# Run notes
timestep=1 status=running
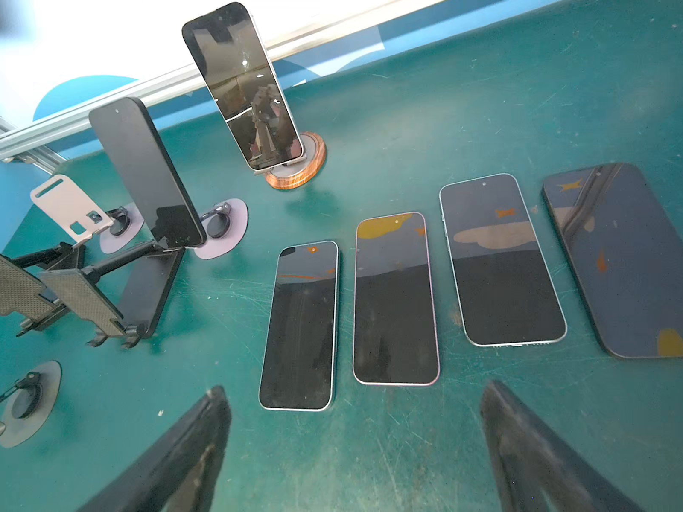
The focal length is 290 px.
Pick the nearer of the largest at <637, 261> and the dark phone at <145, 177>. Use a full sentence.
When the largest at <637, 261> and the dark phone at <145, 177> are compared by distance to the camera, the closer is the largest.

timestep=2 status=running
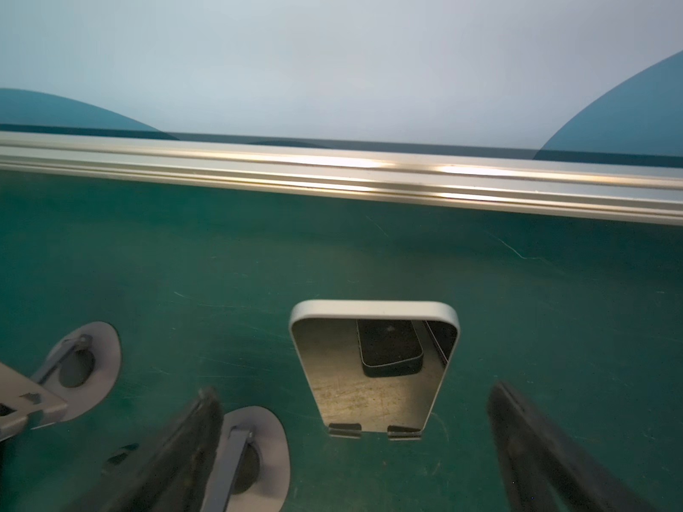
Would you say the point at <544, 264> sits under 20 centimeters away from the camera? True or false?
False

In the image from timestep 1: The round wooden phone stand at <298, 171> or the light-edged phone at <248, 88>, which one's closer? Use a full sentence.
Depth-wise, of the light-edged phone at <248, 88> and the round wooden phone stand at <298, 171>, the nearer is the light-edged phone.

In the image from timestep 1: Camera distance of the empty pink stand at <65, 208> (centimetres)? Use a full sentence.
The depth of the empty pink stand at <65, 208> is 39.3 centimeters.

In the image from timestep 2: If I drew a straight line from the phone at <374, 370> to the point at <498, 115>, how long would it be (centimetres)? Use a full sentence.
In the real scene, the phone at <374, 370> and the point at <498, 115> are separated by 21.3 centimeters, point to point.

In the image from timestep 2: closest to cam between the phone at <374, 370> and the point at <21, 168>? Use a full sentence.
In the depth comparison of the phone at <374, 370> and the point at <21, 168>, the closer one is the phone at <374, 370>.

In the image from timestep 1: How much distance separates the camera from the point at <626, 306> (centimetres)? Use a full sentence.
From where the picture was taken, the point at <626, 306> is about 20.2 centimeters away.

